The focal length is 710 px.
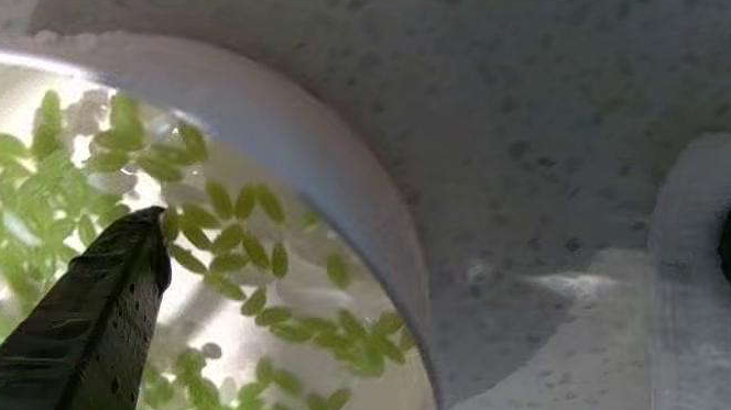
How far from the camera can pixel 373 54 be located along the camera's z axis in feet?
0.422

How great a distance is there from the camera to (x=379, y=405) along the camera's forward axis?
0.149 metres

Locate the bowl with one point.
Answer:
(326, 158)

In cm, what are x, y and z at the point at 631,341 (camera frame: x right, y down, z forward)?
(5.7, 2.9, 14.7)

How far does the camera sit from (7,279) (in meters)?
0.154

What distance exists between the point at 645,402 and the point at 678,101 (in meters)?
0.073

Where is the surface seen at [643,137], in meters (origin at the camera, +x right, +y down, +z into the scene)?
(0.050, -0.012, 0.125)

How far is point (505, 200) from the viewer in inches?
5.40

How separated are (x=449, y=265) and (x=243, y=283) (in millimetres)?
42

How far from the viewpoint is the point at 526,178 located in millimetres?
134

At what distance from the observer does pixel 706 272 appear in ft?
0.431

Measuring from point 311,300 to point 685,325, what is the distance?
75 mm

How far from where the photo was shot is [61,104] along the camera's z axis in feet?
0.438

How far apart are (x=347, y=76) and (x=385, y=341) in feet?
0.171

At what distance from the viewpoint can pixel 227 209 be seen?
125mm

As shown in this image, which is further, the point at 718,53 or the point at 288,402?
the point at 288,402

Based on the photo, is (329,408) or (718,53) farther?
(329,408)
